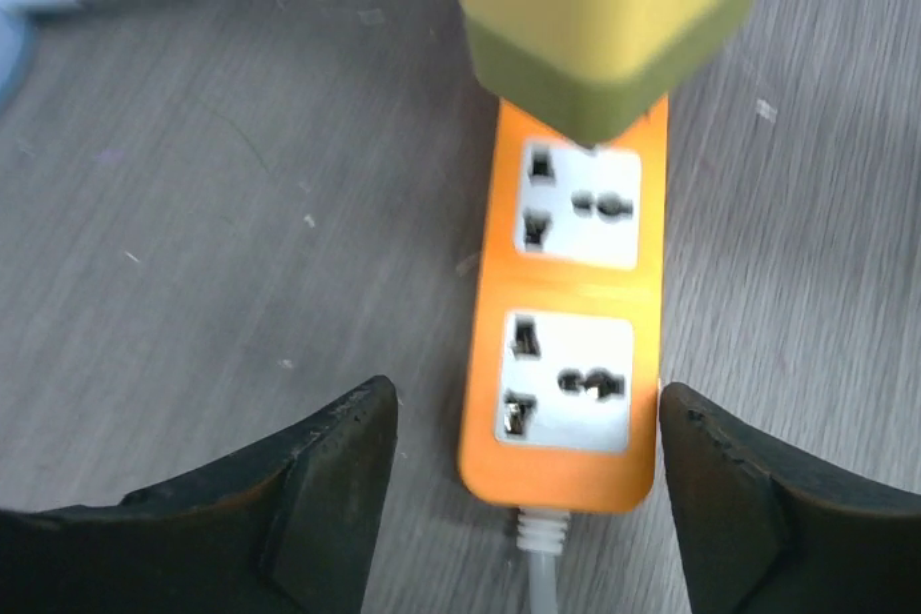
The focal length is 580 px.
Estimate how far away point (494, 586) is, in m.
0.160
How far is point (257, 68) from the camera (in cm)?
18.7
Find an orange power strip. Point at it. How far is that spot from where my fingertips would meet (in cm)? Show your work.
Where the fingertips would meet: at (526, 392), depth ≈ 14.9 cm
Orange power strip: at (566, 352), depth ≈ 14.7 cm
Forward = object depth − fingertip depth = 14.7 − 14.9 = -0.2 cm
Right of the fingertips ≈ 1.0 cm
Down from the fingertips ≈ -1.1 cm
Distance = √(forward² + right² + down²) = √((-0.2)² + 1.0² + (-1.1)²) = 1.5 cm
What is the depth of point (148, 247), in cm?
16.9
